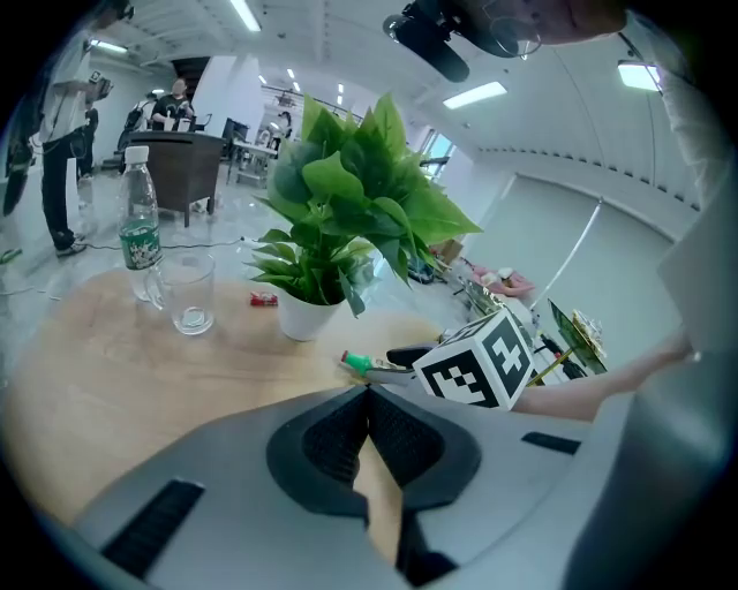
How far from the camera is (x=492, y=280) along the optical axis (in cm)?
200.5

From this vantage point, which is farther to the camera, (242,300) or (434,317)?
(434,317)

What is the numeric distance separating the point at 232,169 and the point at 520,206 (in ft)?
18.090

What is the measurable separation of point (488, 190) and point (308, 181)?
4173mm

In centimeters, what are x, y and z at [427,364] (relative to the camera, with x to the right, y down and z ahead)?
(5.4, 6.0, 14.6)

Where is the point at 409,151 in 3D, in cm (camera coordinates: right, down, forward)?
(5.1, -17.3, 16.8)

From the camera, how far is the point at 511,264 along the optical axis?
2378 mm

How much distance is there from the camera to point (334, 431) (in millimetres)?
72

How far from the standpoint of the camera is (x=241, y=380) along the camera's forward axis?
188 mm

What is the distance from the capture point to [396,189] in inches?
6.07

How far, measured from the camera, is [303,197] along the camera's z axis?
0.505 ft

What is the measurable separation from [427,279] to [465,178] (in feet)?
10.022

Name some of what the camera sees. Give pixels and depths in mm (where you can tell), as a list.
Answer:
- glass (188,293)
- green bottle (358,364): 267 mm
- water bottle (138,236)

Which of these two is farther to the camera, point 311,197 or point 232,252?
point 232,252

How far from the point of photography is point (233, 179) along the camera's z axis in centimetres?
255.4

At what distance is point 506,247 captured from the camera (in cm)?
249.2

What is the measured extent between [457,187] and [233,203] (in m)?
4.442

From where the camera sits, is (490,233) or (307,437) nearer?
(307,437)
